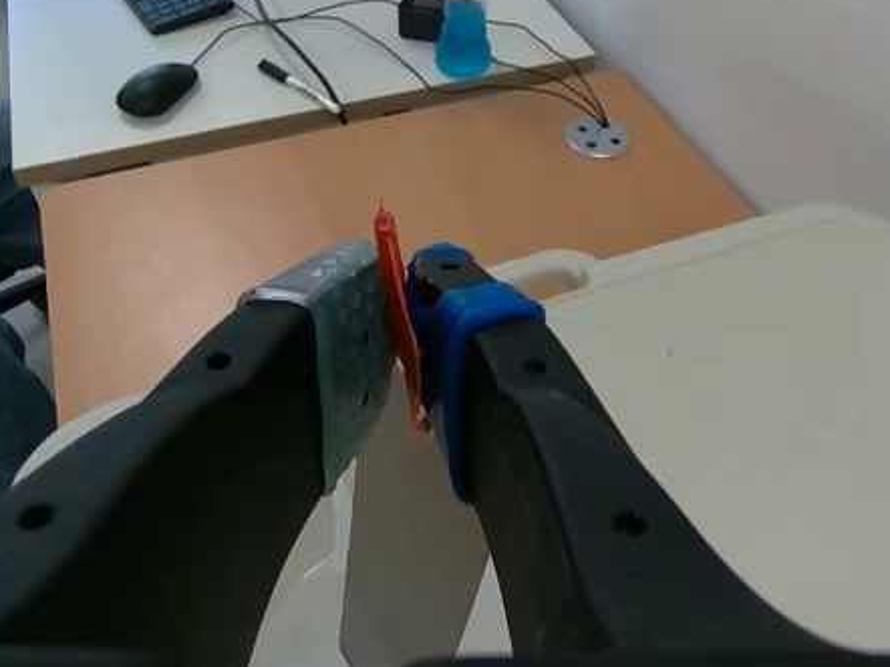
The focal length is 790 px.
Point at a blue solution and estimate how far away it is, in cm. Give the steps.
Pixel: (462, 53)
Edge pixels: (464, 1), (464, 77)
Size in the image = 77 - 1 = 76 px
Actual size ≈ 9.1 cm
Depth = focal length · actual size / size in the image = 790 · 9.1 / 76 = 94.6 cm
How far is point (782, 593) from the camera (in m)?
0.34
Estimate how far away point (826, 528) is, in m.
0.37
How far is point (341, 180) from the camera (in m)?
0.84
